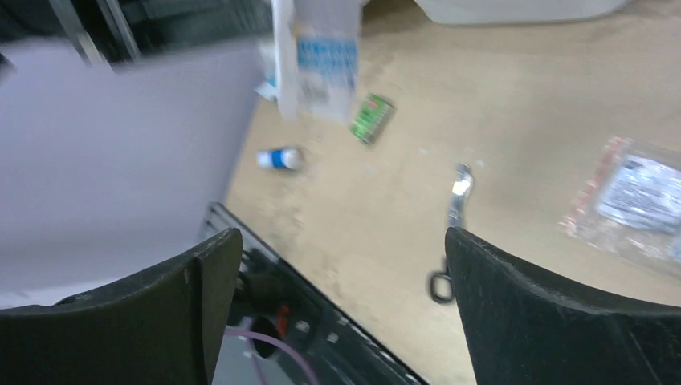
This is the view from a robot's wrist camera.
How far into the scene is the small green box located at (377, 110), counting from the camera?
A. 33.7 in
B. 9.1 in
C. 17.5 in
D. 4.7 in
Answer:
C
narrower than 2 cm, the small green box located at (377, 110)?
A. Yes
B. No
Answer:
B
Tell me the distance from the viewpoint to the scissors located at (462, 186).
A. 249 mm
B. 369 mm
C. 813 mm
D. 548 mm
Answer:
B
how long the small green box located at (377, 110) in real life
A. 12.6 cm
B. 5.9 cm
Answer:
B
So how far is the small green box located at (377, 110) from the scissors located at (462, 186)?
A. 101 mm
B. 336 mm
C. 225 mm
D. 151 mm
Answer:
D
